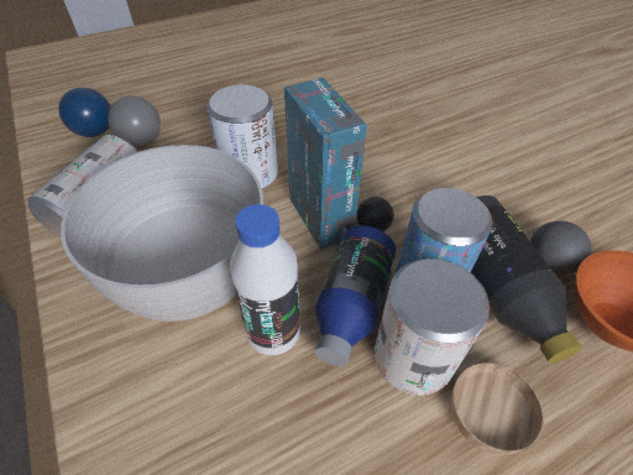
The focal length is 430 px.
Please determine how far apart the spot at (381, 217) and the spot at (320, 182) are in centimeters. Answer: 9.6 cm
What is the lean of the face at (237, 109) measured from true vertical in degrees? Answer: 90 degrees
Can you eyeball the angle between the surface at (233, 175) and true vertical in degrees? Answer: 5 degrees
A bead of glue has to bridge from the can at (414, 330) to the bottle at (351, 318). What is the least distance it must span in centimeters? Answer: 0.4 cm
